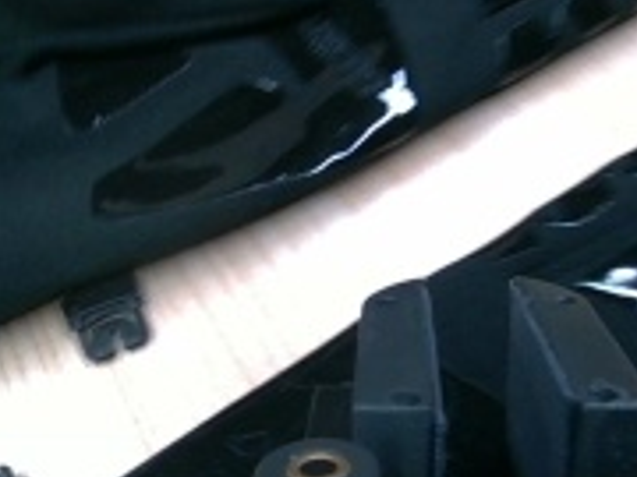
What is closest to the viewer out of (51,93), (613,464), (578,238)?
(613,464)

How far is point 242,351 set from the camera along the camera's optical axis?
0.14m

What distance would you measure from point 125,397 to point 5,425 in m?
0.02

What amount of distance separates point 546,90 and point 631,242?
0.06 m

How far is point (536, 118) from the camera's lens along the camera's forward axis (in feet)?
0.54

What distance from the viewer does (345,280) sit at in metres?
0.14

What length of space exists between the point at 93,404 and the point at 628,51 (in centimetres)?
13.8

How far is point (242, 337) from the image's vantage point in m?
0.14

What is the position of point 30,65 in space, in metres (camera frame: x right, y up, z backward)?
(-0.056, 0.033, -0.159)

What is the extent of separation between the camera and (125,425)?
0.13 m

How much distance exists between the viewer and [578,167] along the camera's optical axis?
0.16 m

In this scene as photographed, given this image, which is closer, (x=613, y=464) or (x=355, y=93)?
(x=613, y=464)

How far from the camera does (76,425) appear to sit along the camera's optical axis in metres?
0.13

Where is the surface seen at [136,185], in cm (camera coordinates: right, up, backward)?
(-3.3, 0.9, -14.6)

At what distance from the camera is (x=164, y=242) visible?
14.4cm

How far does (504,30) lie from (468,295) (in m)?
0.07

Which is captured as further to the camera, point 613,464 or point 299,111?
point 299,111

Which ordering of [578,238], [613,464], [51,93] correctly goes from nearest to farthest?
[613,464], [578,238], [51,93]

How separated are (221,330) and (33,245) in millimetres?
35

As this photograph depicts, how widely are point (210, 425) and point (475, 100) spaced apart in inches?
3.69

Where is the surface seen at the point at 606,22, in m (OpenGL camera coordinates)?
(0.066, 0.049, -0.171)

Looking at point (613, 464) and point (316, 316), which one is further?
point (316, 316)

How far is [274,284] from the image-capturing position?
0.474ft
